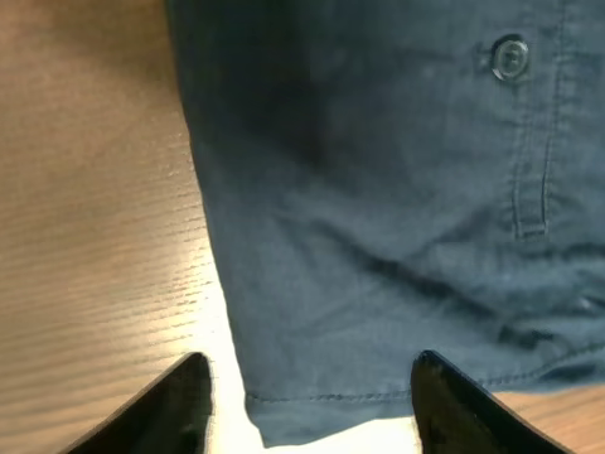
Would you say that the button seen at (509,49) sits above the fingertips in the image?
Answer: yes
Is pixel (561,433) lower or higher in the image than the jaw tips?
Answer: lower
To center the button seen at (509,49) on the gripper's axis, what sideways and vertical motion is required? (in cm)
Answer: right by 8.5 cm / up by 6.4 cm
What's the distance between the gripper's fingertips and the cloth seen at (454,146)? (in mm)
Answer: 129 mm
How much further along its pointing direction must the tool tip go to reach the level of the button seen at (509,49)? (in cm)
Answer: 11.9 cm
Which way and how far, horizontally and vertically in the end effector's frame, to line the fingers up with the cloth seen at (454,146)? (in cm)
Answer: right by 6.4 cm / up by 2.4 cm
